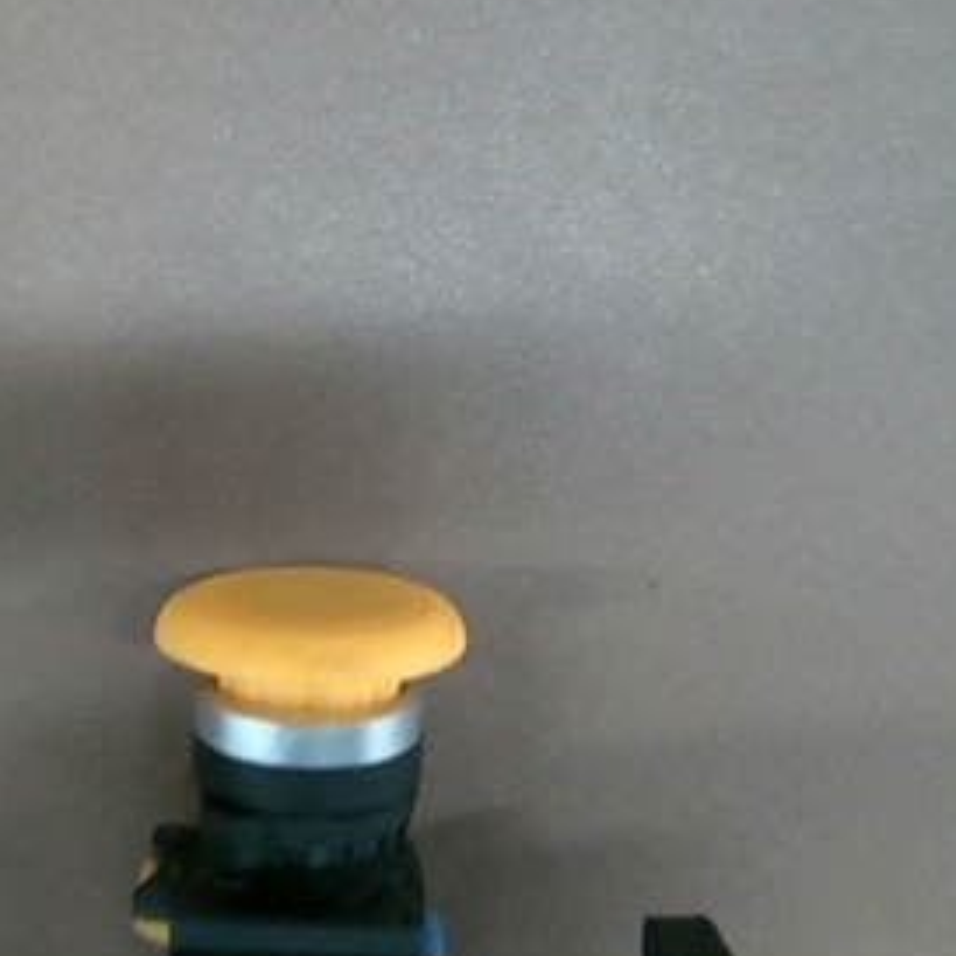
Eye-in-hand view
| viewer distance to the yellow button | 17.2 cm |
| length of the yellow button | 4.0 cm |
